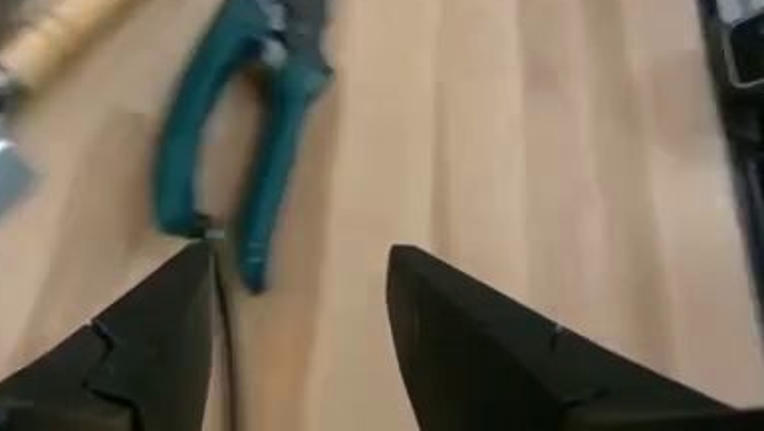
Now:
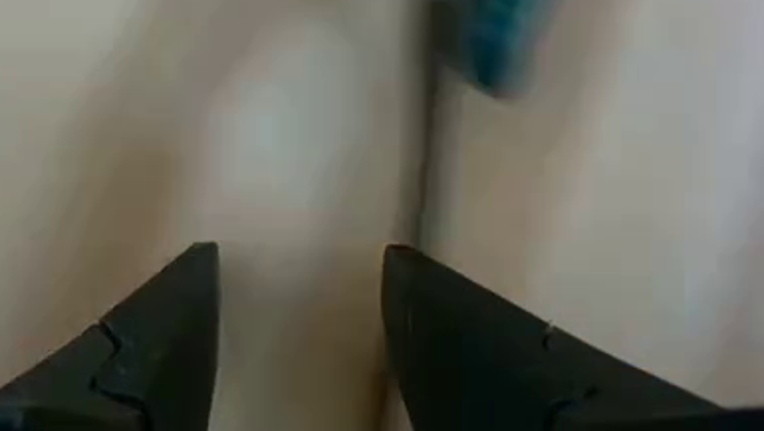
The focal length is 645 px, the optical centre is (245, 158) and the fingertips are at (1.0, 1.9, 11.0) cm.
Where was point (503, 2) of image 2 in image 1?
[253, 245]
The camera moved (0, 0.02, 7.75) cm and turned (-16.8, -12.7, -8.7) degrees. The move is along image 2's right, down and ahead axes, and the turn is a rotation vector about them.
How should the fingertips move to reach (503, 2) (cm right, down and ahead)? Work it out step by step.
Match in image 1: (253, 245)
Lens distortion: small
With the camera's turn undone = (253, 245) rotated by (16.8, 12.7, 8.7) degrees = (400, 66)
Shift in x = 400 − 503 = -103 px
Pixels from centre = 400 − 245 = 155 px
Depth = (focal length × move right − pixels from centre × move ahead) / shift = (645 × 0 − 155 × 7.75) / (-103) = (0 − 1201.25) / (-103) = -1201.25 / (-103) = 11.7 cm
Right of the camera = (x − centre x) × depth / focal length = (503 − 245) × 11.7 / 645 = 4.7 cm
Down from the camera = (y − centre y) × depth / focal length = (2 − 158) × 11.7 / 645 = -2.8 cm
Offset = (right, down, depth) − fingertips = (4.7, -2.8, 11.7) − (1.0, 1.9, 11.0) = (3.7, -4.7, 0.7) cm
Between the fingers? no
